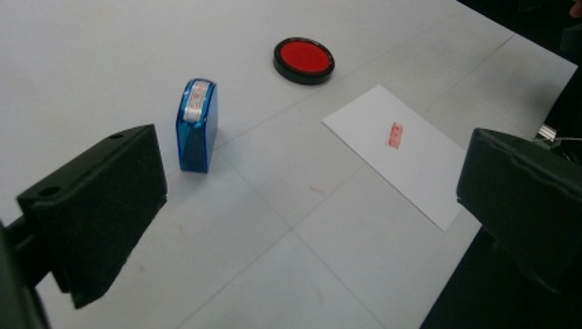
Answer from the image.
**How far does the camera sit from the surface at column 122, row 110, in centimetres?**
25.2 centimetres or so.

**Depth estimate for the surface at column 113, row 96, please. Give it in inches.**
Maybe 10.2 inches.

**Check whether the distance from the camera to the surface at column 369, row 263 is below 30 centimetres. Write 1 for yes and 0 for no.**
1

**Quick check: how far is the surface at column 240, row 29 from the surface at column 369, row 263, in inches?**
The distance is about 11.6 inches.

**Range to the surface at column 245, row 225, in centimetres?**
Looks like 21.5 centimetres.

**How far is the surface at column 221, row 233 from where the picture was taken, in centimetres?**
It's roughly 20.8 centimetres from the lens.

